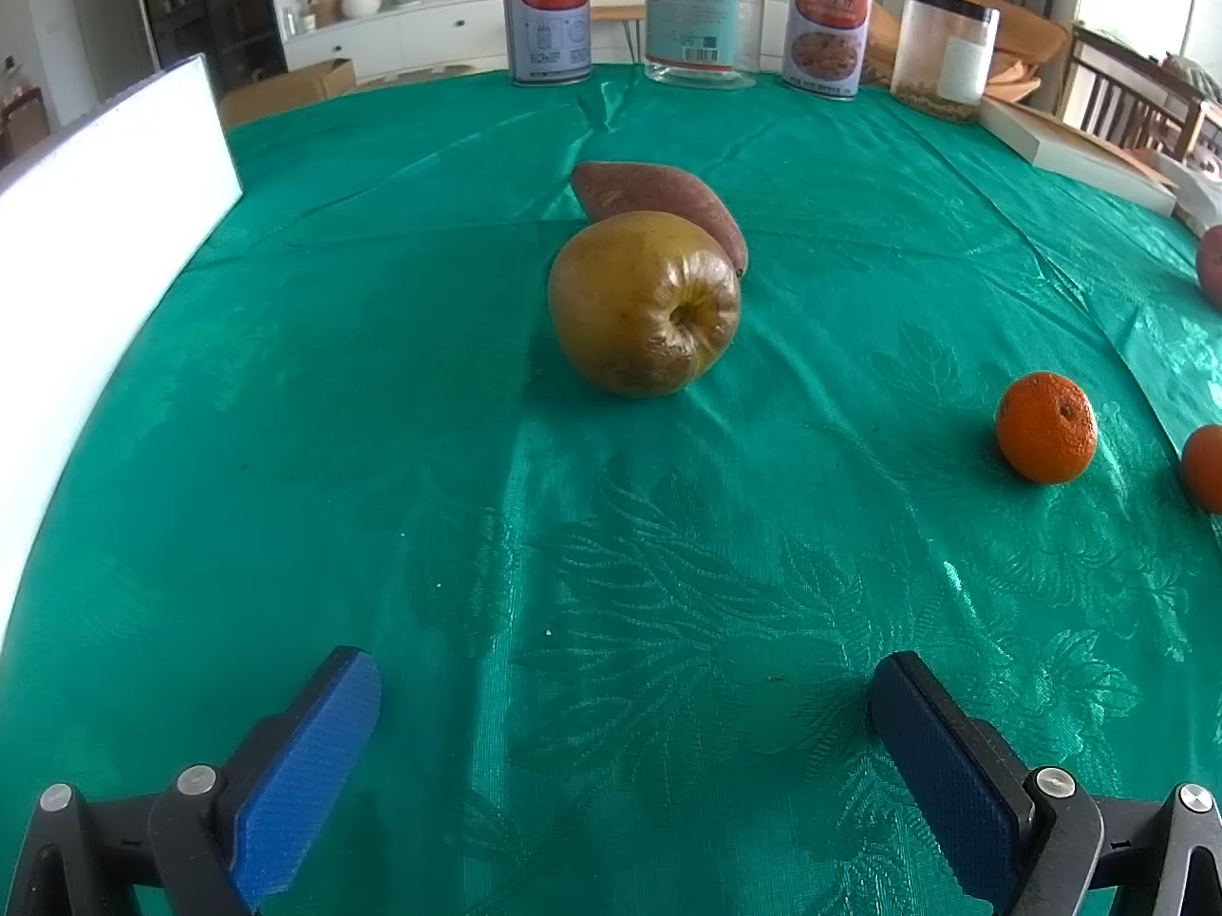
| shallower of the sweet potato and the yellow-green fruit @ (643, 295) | The yellow-green fruit |
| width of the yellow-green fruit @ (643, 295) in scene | 4.5 cm |
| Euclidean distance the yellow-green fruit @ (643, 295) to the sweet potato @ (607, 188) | 7.6 cm |
